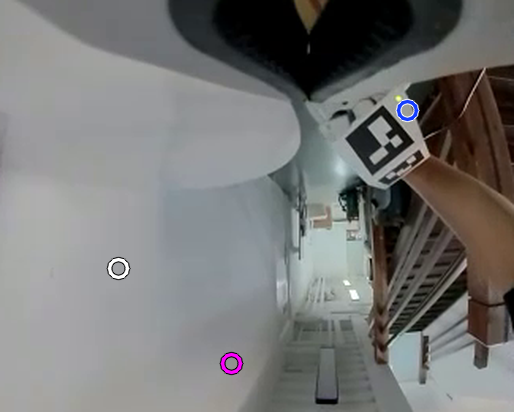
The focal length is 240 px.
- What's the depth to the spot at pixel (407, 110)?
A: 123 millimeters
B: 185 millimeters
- B
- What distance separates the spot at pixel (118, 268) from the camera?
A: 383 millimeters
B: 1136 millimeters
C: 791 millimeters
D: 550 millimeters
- C
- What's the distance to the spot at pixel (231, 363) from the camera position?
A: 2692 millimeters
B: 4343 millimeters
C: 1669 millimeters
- C
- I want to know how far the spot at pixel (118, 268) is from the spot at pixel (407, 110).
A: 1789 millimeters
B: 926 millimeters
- B
